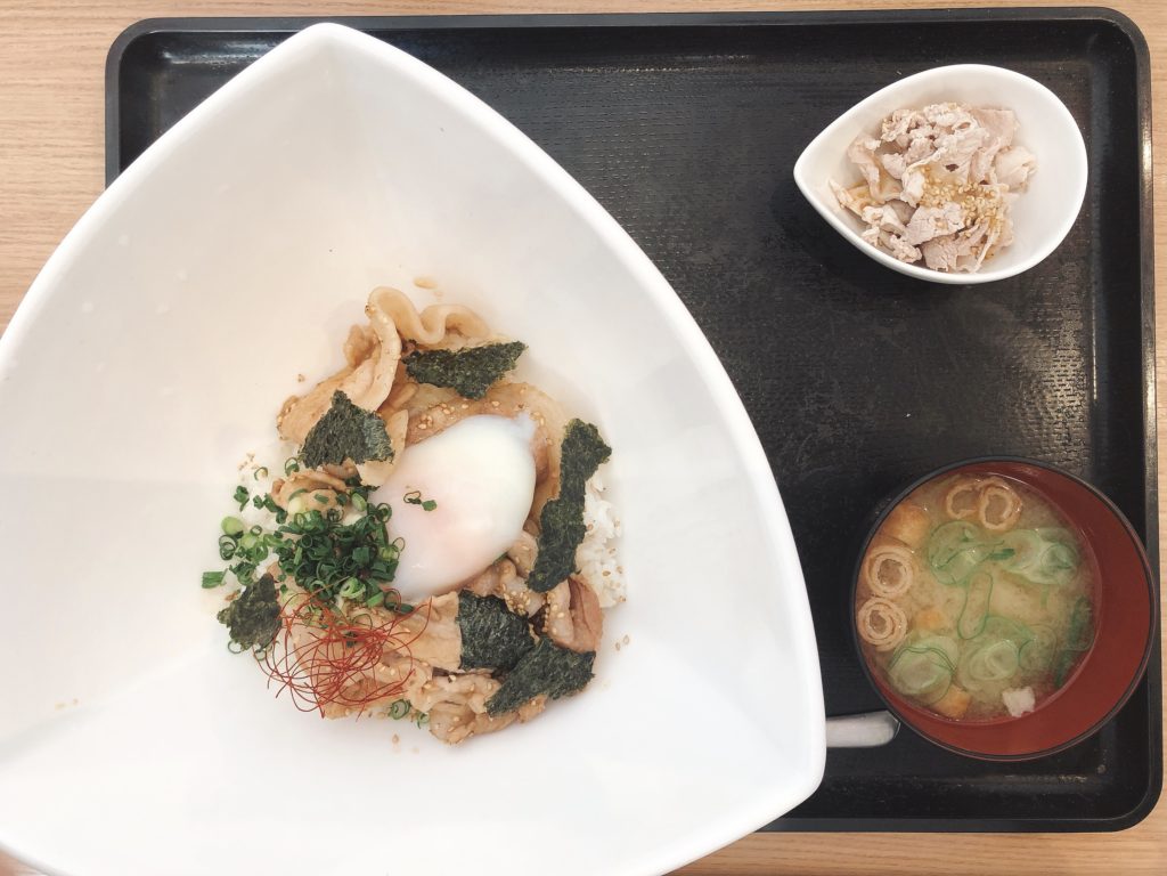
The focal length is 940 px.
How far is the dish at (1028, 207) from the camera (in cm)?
37.8
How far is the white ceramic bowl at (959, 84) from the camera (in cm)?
37.8
